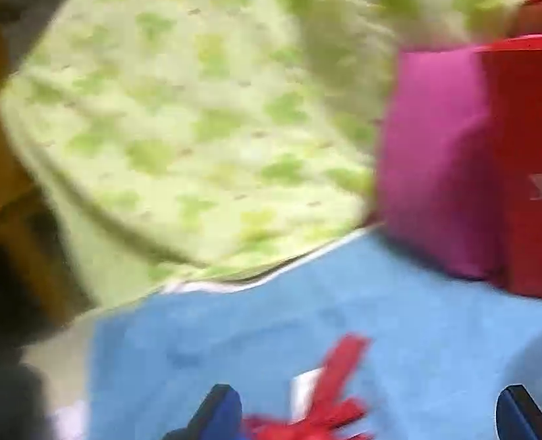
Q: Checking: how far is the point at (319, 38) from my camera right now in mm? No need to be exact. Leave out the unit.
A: 924
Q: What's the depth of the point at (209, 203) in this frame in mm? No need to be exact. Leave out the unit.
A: 1028
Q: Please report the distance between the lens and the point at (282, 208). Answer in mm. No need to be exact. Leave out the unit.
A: 993
